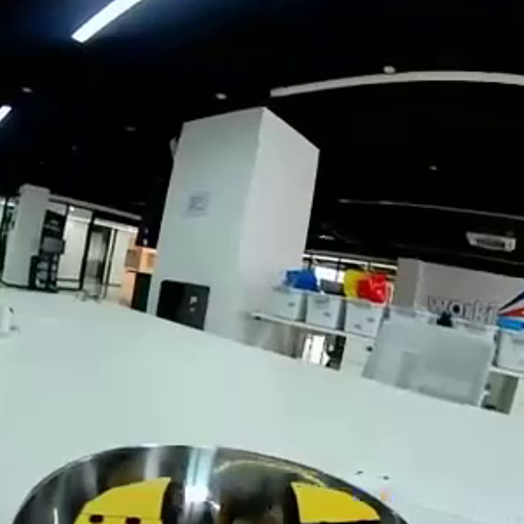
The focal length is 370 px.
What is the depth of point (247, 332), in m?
3.110
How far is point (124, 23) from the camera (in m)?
2.118
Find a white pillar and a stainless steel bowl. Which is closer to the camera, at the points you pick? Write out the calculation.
White pillar: at (241, 179), depth ≈ 300.7 cm
Stainless steel bowl: at (231, 523), depth ≈ 19.3 cm
Compare the depths: 19.3 < 300.7
Closer to the camera: stainless steel bowl
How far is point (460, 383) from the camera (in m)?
1.074
